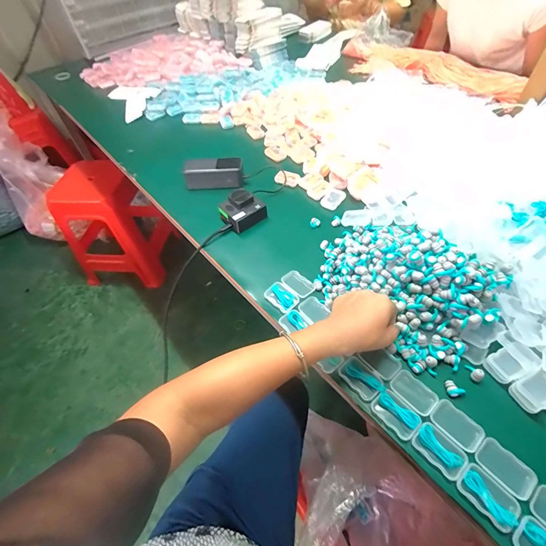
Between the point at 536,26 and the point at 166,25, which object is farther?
the point at 166,25

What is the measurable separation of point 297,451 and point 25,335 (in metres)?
1.508

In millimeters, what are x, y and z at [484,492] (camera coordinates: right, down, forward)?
(228, 236, 322)

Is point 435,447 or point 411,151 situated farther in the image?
point 411,151

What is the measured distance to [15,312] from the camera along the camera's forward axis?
156.0 cm

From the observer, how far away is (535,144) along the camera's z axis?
1.910 feet

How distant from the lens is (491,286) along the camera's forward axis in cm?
41.5

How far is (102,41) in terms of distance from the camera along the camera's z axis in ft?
4.854

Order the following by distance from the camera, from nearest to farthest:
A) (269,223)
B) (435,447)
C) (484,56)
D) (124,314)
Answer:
(435,447)
(269,223)
(484,56)
(124,314)

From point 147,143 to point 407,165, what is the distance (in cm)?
79.4

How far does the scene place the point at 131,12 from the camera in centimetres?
143.4

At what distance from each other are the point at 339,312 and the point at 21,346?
5.415ft

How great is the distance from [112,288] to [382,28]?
1697 millimetres

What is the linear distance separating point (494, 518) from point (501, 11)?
4.268 ft

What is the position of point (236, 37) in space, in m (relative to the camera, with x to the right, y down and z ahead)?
(-0.132, -0.857, 1.087)

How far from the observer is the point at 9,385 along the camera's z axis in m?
1.286

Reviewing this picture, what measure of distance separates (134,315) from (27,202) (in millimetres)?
1170

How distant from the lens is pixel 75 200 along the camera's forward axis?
1.256m

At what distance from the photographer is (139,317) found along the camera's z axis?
1420 millimetres

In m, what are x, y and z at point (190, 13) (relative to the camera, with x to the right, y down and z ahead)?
(-0.327, -1.026, 1.183)

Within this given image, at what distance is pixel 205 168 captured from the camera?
68.3 centimetres

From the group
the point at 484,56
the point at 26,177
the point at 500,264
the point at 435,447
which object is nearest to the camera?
the point at 435,447

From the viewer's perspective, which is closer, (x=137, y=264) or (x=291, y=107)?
(x=291, y=107)
